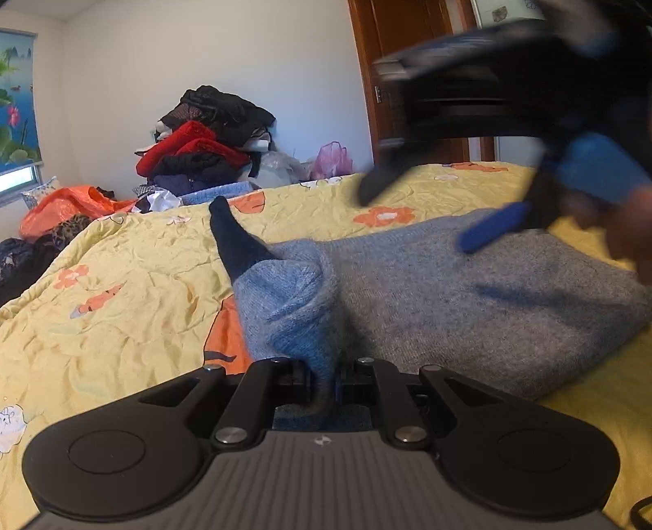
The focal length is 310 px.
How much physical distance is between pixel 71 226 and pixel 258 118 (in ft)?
5.74

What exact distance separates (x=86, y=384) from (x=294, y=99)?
7.940 feet

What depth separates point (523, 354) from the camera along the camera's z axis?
15.4cm

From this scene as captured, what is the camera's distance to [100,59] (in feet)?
5.53

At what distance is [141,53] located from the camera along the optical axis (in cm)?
176.8

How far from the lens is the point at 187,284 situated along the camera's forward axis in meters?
0.33

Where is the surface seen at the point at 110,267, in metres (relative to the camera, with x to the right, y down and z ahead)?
(-0.371, 0.002, 0.432)

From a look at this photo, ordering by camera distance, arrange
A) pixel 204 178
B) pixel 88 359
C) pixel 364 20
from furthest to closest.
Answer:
pixel 364 20, pixel 204 178, pixel 88 359

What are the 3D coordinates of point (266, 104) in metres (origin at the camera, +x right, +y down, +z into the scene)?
(-0.465, -1.265, 2.139)

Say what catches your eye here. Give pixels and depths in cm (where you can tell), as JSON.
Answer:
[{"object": "dark lining peak", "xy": [228, 237]}, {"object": "brown door", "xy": [397, 27], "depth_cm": 192.7}, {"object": "grey knitted garment", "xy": [469, 302], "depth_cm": 21.0}, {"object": "yellow flowered bedspread", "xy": [122, 286], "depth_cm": 35.3}]

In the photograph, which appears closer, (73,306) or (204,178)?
(73,306)

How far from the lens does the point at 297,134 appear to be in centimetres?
227.3

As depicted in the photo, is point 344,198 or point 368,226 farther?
point 344,198

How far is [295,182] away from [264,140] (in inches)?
14.20

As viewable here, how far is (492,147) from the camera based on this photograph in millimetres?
1313

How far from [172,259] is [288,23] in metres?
2.40

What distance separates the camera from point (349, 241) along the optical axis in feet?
1.16

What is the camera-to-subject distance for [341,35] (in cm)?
195.2
